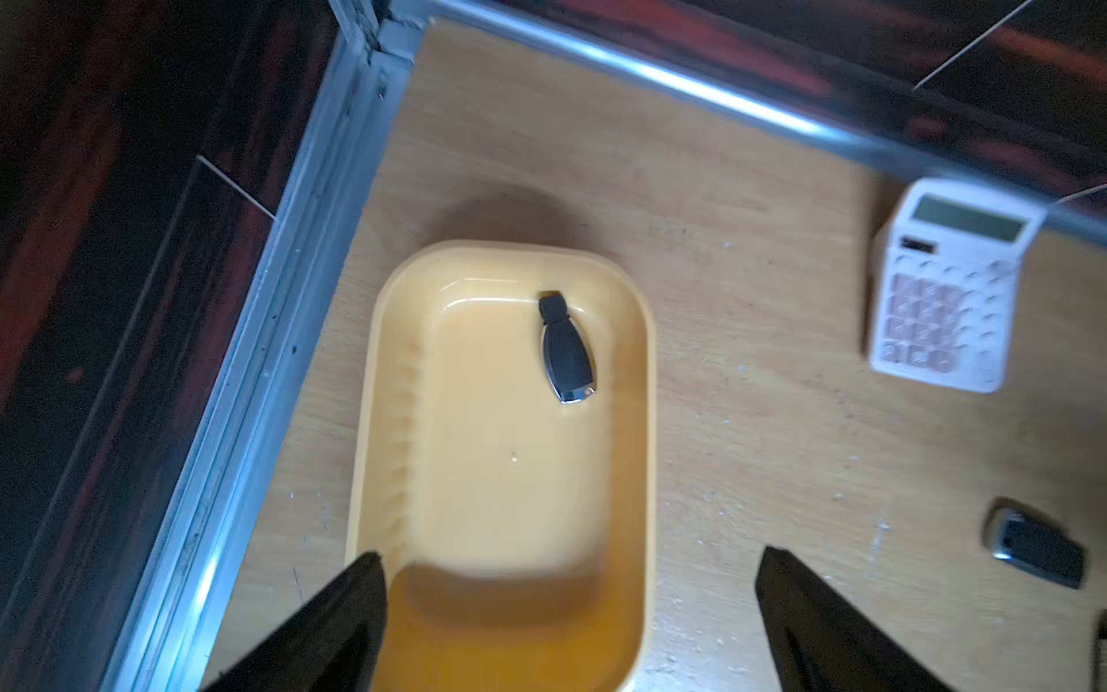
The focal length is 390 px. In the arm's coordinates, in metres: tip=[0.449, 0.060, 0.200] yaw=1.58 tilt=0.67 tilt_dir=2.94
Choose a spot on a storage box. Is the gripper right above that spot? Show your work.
Storage box: pixel (508, 504)
Where the gripper would land: (525, 476)
Error right in the picture: about -0.011 m
Error up in the picture: about -0.018 m
Picture right, in the arm's axes = (cos(yaw), sin(yaw)) = (cos(1.58), sin(1.58)) = (-0.009, 1.000)
Picture up, in the arm's axes = (-sin(yaw), cos(yaw)) = (-1.000, -0.009)
Move = error right * picture right + error up * picture up = -0.011 * (-0.009, 1.000) + (-0.018) * (-1.000, -0.009) = (0.018, -0.011) m
Target = tip + move = (0.449, 0.060) + (0.018, -0.011) = (0.467, 0.049) m
Distance to move = sqrt(0.018^2 + (-0.011)^2) = 0.021 m
Lined up (within 0.02 m)? 0.021 >= 0.02, so no
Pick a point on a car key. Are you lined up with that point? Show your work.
Car key: pixel (564, 349)
Where the gripper would land: (525, 476)
Error right in the picture: about 0.026 m
Error up in the picture: about 0.084 m
Picture right, in the arm's axes = (cos(yaw), sin(yaw)) = (cos(1.58), sin(1.58)) = (-0.009, 1.000)
Picture up, in the arm's axes = (-sin(yaw), cos(yaw)) = (-1.000, -0.009)
Move = error right * picture right + error up * picture up = 0.026 * (-0.009, 1.000) + 0.084 * (-1.000, -0.009) = (-0.084, 0.025) m
Target = tip + move = (0.449, 0.060) + (-0.084, 0.025) = (0.365, 0.085) m
Distance to move = sqrt((-0.084)^2 + 0.025^2) = 0.088 m
Lined up (within 0.02 m)? 0.088 >= 0.02, so no
